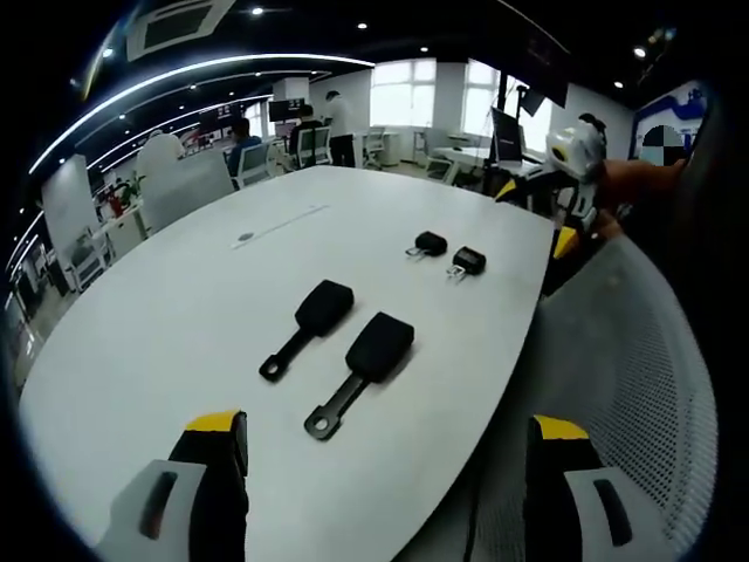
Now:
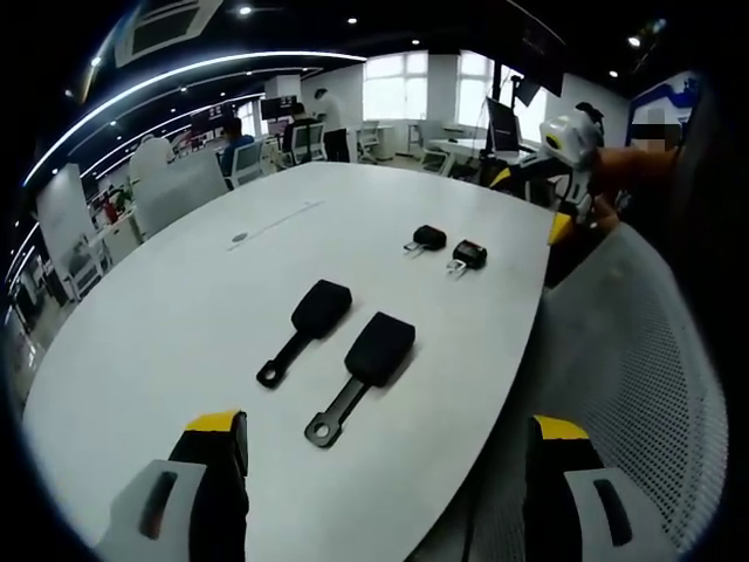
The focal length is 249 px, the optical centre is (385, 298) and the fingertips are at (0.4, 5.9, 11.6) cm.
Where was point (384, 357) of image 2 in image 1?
[384, 355]
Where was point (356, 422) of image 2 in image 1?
[355, 416]
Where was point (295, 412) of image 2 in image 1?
[295, 406]
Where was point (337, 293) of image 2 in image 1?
[340, 293]
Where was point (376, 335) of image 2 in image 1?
[376, 334]
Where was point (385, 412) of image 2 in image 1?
[383, 408]
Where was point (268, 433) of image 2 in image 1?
[269, 427]
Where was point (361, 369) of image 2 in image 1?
[360, 366]
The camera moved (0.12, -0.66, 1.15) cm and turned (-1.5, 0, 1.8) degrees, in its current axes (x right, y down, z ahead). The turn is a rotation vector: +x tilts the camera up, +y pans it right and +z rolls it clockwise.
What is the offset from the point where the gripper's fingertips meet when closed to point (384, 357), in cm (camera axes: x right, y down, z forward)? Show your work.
Match in image 1: (384, 355)
Lens distortion: small
Without the rotation = (384, 355) rotated by (1.5, 0, -1.8) degrees = (386, 348)
Parallax in y = 348 − 357 = -9 px, too small to triangulate
Depth ≈ 24.0 cm
Right of the camera ≈ -0.1 cm
Down from the camera ≈ 5.9 cm
Offset = (right, down, depth) − fingertips = (-0.1, 5.9, 24.0) − (0.4, 5.9, 11.6) = (-0.5, 0.0, 12.4) cm
Would closing now pinch that exact spot? no
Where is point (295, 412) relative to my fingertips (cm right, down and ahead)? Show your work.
Match in image 1: (295, 406)
Lens distortion: too large to triangulate
Depth ≈ 21.9 cm
Right of the camera ≈ -9.0 cm
Down from the camera ≈ 11.5 cm
Offset = (right, down, depth) − fingertips = (-9.0, 11.5, 21.9) − (0.4, 5.9, 11.6) = (-9.4, 5.6, 10.3) cm
Would closing now pinch that exact spot? no
